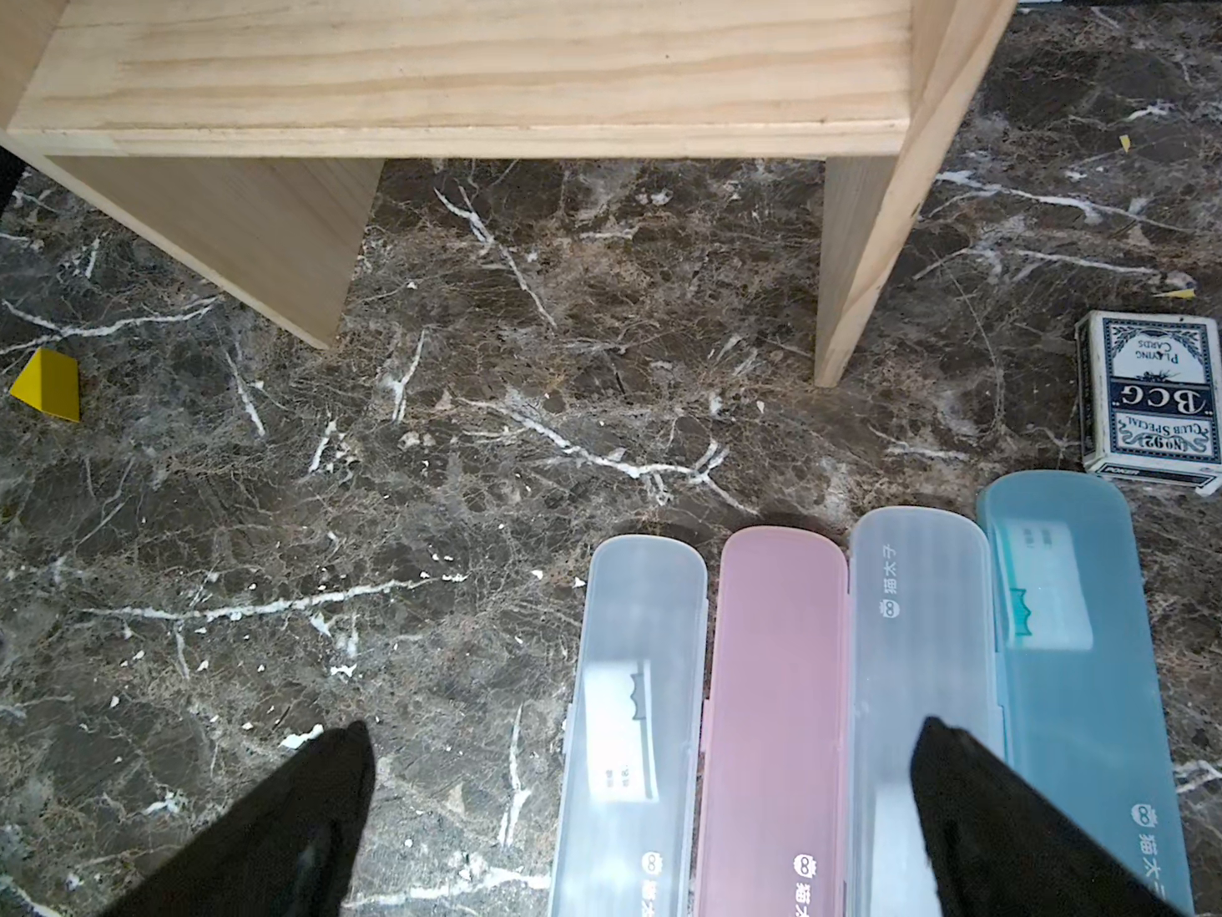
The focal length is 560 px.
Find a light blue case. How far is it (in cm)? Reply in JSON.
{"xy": [1079, 685], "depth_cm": 29.7}
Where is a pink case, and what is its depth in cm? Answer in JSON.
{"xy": [773, 828], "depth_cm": 30.4}
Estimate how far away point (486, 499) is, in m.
0.395
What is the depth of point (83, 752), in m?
0.389
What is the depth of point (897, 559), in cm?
32.9
